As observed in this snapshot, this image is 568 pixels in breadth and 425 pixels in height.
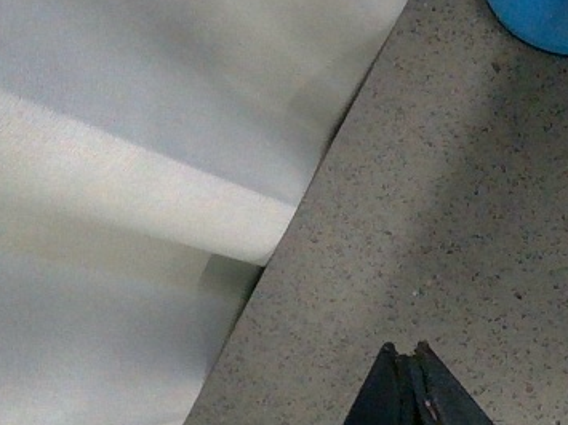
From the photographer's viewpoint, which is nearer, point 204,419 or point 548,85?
point 548,85

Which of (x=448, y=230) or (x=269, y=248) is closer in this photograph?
(x=448, y=230)

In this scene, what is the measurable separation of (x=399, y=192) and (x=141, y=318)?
0.163 metres

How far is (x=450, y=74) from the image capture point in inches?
14.11

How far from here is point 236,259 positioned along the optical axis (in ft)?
1.308

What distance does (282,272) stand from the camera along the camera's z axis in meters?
0.390

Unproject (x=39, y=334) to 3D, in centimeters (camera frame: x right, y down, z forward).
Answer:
(-11.8, 6.0, 31.8)

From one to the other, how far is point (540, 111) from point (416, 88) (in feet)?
0.245

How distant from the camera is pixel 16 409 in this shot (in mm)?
306

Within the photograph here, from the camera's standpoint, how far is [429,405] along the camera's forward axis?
8.2 centimetres

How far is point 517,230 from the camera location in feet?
1.026

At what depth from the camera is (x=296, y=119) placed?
41.3cm

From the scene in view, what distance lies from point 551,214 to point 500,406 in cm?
9.7

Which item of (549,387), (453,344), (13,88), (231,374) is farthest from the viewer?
(231,374)

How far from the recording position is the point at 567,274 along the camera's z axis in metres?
0.293

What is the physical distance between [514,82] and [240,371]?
0.756 ft

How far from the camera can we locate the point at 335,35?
0.409 meters

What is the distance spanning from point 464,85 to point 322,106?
0.106 meters

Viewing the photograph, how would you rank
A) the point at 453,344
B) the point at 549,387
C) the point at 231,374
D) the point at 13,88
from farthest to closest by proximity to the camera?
the point at 231,374, the point at 453,344, the point at 549,387, the point at 13,88

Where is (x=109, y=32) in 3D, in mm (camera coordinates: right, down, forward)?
(-76, -78, 288)

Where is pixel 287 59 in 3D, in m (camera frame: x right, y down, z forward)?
(0.003, -0.100, 0.423)

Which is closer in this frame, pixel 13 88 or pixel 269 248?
pixel 13 88

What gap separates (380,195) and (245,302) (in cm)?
12.2
